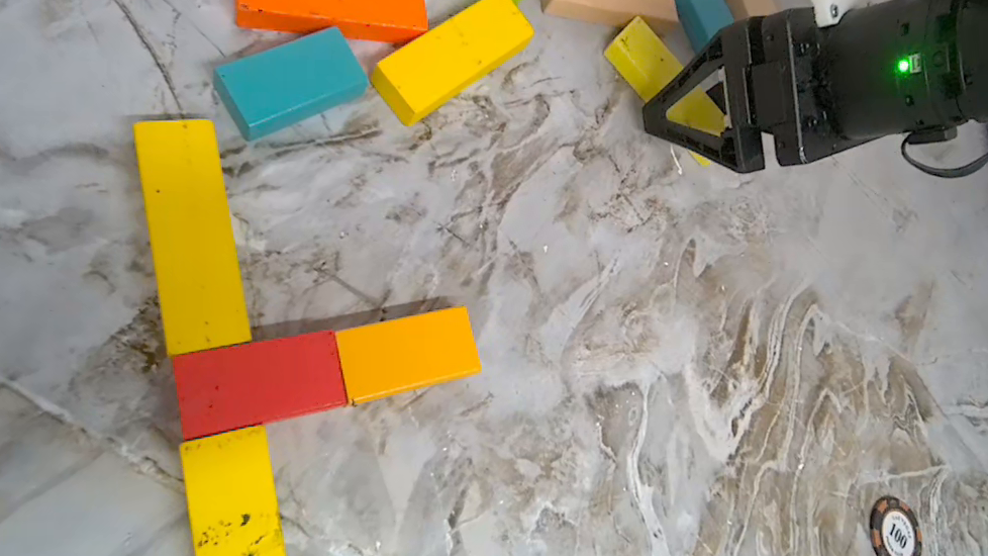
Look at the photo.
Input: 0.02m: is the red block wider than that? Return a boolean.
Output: True
